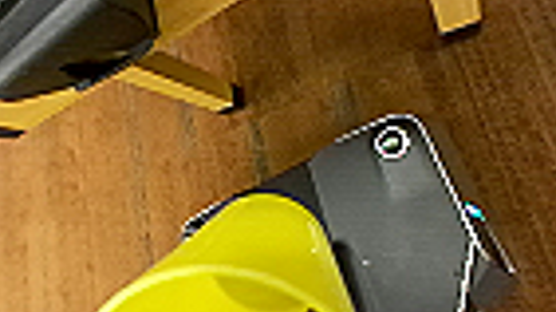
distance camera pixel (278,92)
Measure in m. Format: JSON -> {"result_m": 1.132}
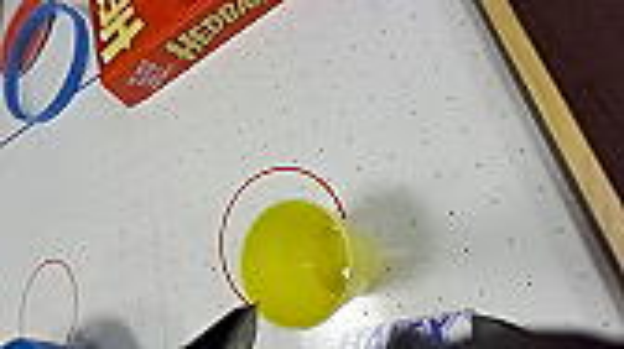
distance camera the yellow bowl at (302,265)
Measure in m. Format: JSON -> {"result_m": 0.253}
